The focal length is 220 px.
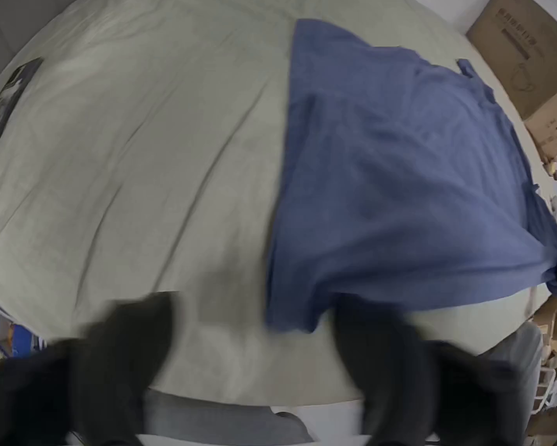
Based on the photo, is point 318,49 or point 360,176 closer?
point 360,176

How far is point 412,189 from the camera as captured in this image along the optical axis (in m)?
0.168

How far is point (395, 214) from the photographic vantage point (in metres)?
0.160

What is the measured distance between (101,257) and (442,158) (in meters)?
0.312

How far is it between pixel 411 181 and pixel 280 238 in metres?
0.125

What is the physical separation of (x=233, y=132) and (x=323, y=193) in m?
0.080

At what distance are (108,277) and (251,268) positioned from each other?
94 mm

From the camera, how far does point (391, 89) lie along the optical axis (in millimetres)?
196

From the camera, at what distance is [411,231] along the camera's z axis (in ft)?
0.519

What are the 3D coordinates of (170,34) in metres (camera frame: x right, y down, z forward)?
(-0.118, -0.212, 0.167)

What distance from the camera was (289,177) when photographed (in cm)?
15.2

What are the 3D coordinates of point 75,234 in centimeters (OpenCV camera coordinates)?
(-14.1, 1.3, 11.1)

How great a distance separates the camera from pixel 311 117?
16.4cm

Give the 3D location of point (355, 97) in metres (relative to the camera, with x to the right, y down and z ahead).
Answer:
(0.075, -0.114, 0.178)

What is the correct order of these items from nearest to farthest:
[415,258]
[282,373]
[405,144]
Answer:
[282,373]
[415,258]
[405,144]

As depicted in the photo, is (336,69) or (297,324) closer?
(297,324)

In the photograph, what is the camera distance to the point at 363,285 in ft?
0.489

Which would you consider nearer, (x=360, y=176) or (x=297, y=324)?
(x=297, y=324)

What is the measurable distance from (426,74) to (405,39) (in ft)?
0.409

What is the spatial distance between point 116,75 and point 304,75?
0.190 metres

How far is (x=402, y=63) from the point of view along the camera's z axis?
0.220 m

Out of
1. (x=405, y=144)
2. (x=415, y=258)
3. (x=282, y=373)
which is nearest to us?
(x=282, y=373)

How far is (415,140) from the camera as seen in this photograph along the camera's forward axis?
179 millimetres
